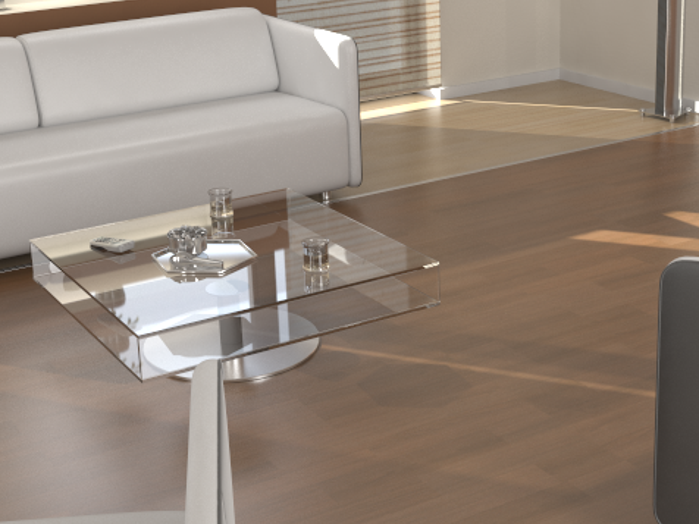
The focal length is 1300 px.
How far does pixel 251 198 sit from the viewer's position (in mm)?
4284

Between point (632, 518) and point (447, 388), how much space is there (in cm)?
78

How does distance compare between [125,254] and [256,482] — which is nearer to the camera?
[256,482]

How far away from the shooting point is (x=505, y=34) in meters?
6.97

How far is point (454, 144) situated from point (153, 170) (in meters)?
1.76

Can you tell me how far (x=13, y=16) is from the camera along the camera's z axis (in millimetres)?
5489

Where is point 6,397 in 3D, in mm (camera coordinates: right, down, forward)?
(-951, 373, 3632)

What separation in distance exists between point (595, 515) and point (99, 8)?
3.60 m

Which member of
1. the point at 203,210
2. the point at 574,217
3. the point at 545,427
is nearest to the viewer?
the point at 545,427

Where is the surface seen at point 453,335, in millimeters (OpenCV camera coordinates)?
(309, 217, 3925)

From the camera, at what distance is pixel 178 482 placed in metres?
3.16

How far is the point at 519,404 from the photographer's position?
348 centimetres

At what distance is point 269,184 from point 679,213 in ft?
5.09

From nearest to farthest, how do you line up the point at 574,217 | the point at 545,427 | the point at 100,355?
1. the point at 545,427
2. the point at 100,355
3. the point at 574,217

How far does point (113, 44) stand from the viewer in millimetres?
5170

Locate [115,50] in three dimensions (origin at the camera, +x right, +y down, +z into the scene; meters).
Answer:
(-0.94, -0.85, 5.17)

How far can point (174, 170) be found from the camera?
4.76 meters

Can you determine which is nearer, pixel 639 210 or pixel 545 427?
pixel 545 427

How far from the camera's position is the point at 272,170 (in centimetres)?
497

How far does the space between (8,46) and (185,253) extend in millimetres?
1750

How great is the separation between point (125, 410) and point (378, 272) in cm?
78

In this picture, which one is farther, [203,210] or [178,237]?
[203,210]

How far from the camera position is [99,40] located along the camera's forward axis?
515cm
